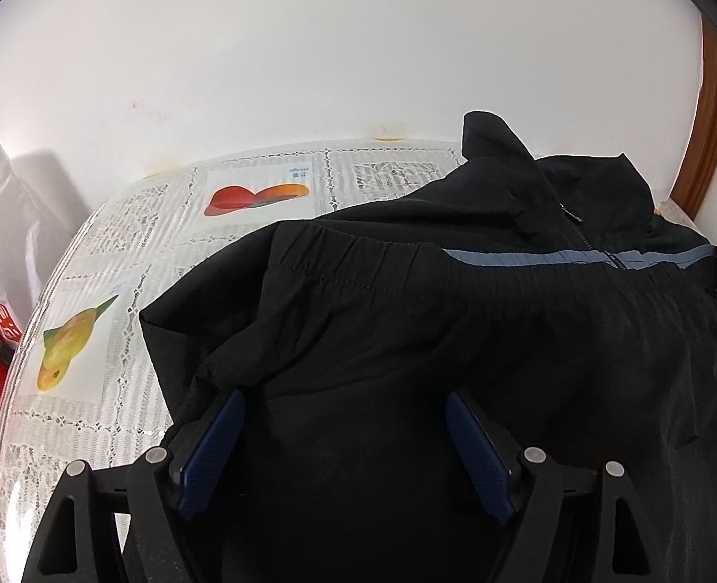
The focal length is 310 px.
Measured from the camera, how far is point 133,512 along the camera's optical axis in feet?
0.12

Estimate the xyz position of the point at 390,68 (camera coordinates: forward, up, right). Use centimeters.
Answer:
(23.4, 21.1, 3.2)

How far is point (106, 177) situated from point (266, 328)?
1.087ft

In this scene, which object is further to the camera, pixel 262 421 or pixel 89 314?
pixel 89 314

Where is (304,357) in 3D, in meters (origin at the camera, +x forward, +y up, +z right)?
(0.108, -0.024, -0.020)

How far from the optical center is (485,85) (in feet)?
0.81

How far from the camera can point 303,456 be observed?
9.2 cm

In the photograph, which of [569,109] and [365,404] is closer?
[365,404]

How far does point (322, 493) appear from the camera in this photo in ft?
0.28

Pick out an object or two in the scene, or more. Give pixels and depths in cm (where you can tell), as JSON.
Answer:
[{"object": "black nylon zip jacket", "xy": [452, 324], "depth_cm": 11.2}, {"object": "fruit-print lace tablecloth", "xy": [114, 243]}]

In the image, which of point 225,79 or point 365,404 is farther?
point 225,79

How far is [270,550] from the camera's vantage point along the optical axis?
0.220ft

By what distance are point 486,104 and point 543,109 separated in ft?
0.27

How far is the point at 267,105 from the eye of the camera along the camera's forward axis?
246 mm

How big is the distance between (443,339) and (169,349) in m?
0.10

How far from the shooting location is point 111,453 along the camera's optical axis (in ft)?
0.30

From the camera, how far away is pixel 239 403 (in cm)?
9.7

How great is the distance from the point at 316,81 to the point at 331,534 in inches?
12.50
